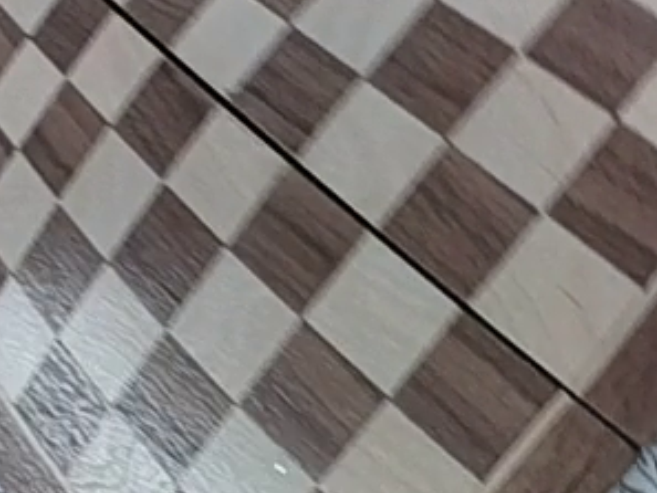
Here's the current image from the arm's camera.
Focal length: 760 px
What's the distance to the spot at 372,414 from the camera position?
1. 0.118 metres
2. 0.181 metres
2
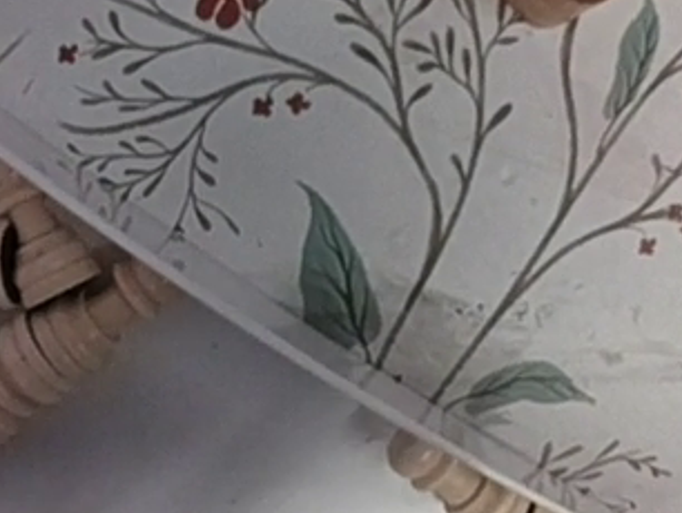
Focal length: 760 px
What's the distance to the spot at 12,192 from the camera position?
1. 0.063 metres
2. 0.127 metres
2
